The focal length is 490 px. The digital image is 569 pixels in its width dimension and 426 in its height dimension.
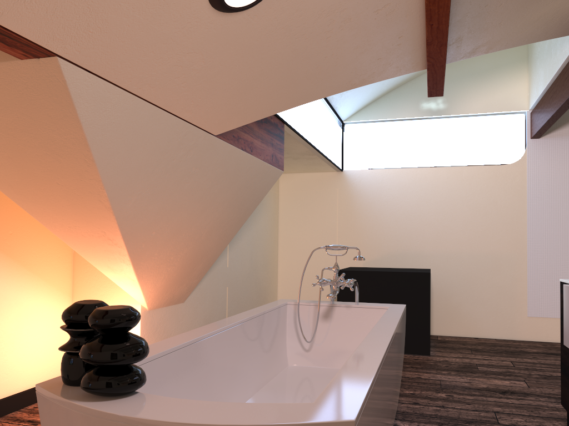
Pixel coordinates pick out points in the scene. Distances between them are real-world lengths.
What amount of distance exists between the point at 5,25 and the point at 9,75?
0.32 meters

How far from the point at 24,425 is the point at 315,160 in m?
3.56

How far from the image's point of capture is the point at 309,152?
4755 mm

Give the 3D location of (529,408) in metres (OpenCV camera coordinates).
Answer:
(1.54, 1.11, 3.11)

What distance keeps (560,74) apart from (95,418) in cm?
448

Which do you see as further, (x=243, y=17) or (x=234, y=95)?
(x=234, y=95)

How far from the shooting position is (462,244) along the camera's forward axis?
5529mm

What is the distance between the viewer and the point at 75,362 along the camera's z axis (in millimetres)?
1218

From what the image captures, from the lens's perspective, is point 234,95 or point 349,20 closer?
point 349,20

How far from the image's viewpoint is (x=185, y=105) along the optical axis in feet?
6.73

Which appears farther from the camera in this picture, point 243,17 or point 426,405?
point 426,405

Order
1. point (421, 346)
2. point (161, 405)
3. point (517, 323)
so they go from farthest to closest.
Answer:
point (517, 323) > point (421, 346) > point (161, 405)

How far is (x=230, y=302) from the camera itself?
15.4 feet

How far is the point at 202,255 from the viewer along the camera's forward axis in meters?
3.45

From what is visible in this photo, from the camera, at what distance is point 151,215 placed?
2494 mm

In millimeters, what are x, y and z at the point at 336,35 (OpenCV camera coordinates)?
(224, -849, 2120)

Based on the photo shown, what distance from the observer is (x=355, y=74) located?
2587 mm

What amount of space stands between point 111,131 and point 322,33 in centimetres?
94

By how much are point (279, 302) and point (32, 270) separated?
1.56 meters

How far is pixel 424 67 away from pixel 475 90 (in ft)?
10.0

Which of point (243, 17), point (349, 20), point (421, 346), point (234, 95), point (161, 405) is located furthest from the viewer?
point (421, 346)

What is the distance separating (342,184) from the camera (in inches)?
234

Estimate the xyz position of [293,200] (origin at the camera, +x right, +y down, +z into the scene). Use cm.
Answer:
(11, -40, 611)
